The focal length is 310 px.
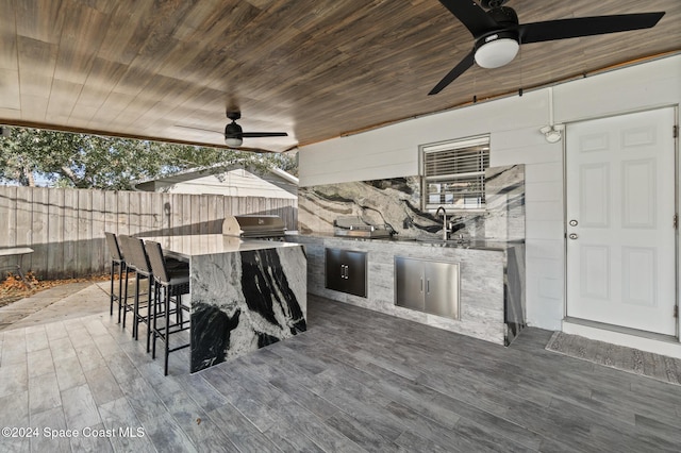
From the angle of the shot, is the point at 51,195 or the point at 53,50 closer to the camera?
the point at 53,50

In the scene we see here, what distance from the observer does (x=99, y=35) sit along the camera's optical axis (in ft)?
7.11

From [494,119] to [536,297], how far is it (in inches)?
78.1

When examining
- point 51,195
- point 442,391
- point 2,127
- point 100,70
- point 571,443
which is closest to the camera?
point 571,443

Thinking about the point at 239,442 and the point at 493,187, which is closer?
the point at 239,442

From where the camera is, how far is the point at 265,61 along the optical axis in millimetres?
2617

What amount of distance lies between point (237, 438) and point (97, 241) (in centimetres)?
548

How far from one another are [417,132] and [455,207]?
3.74ft

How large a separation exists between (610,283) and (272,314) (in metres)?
3.16

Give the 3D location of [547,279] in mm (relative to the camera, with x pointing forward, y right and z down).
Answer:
(3232, 2125, 541)

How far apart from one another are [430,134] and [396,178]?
733 millimetres

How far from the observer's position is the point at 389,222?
4.53 m

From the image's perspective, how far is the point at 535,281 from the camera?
3305 millimetres

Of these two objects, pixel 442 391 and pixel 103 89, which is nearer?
pixel 442 391

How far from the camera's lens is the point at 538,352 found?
2701 millimetres

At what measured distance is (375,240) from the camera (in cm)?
387

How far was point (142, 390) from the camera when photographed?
2.11m

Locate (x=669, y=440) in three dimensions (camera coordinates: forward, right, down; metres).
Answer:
(1.63, 1.71, 1.11)

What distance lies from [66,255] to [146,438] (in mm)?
5132

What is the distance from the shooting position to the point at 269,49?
243 cm

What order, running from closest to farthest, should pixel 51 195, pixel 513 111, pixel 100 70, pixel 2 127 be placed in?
pixel 100 70 < pixel 513 111 < pixel 2 127 < pixel 51 195

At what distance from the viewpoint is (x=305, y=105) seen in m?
3.74

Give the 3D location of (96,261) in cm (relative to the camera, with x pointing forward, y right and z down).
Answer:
(557, -432, 61)
